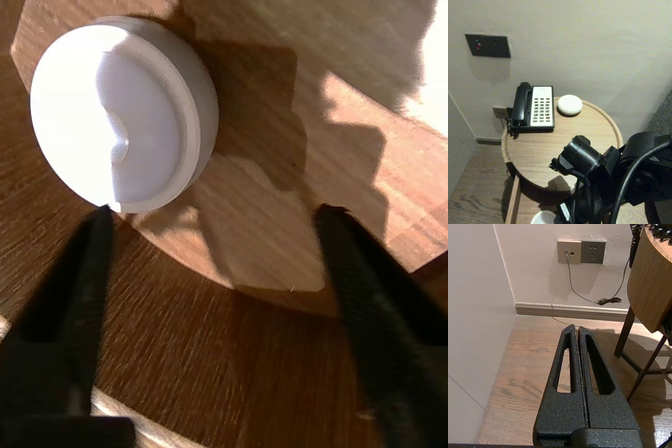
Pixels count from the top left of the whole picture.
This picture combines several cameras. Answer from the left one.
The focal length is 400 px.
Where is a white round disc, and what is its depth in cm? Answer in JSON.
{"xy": [124, 112], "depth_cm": 15.2}
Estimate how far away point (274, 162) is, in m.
0.20
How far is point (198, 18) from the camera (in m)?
0.18
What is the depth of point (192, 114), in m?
0.15
